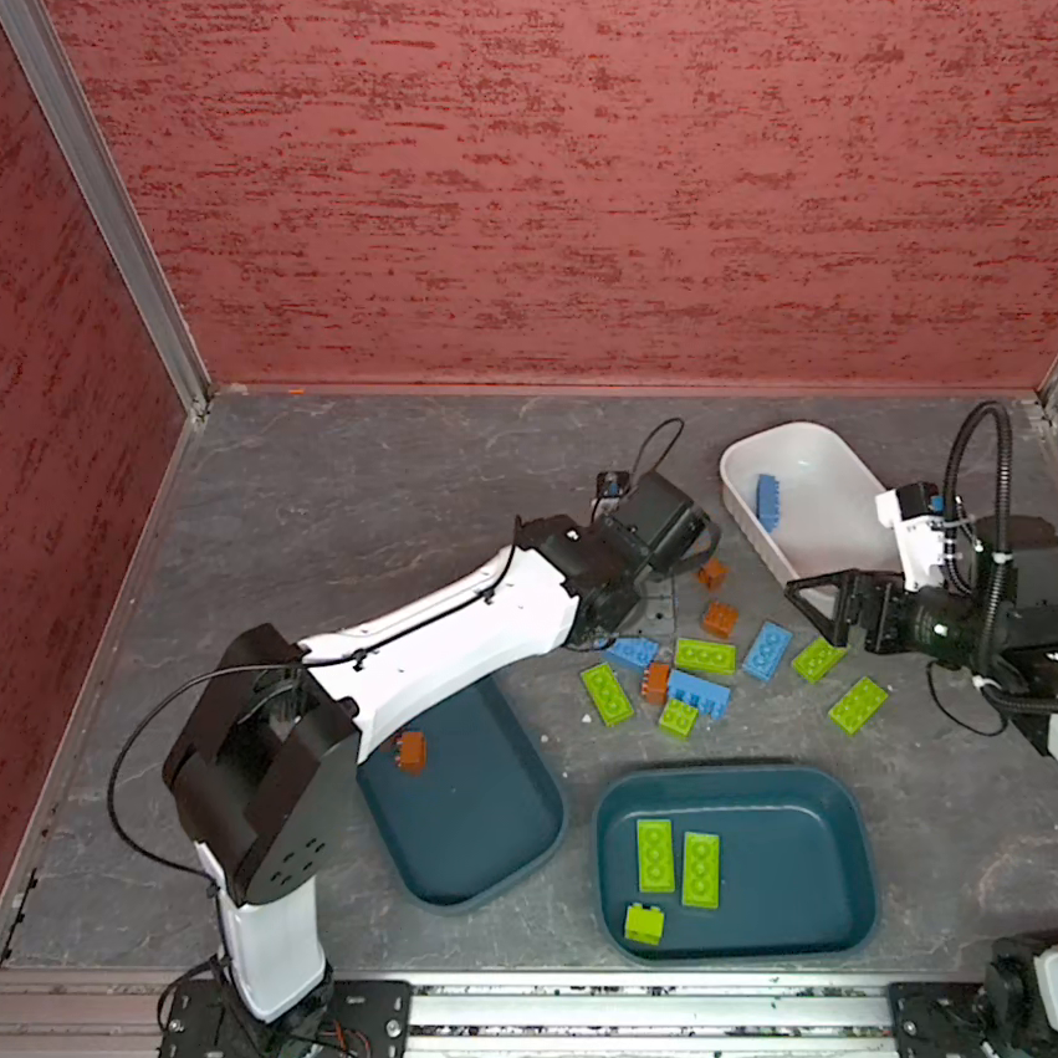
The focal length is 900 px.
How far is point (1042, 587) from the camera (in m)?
0.66
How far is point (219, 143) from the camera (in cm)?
99.7
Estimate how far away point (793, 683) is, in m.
0.97
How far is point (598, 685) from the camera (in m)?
0.96
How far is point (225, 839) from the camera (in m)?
0.47
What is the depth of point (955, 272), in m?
1.13
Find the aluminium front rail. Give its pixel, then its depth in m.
(9, 1033), 0.759 m
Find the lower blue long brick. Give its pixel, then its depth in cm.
(705, 696), 93.0 cm
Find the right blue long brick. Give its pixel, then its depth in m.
(772, 642), 0.997 m
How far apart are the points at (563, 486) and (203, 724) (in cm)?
68.2
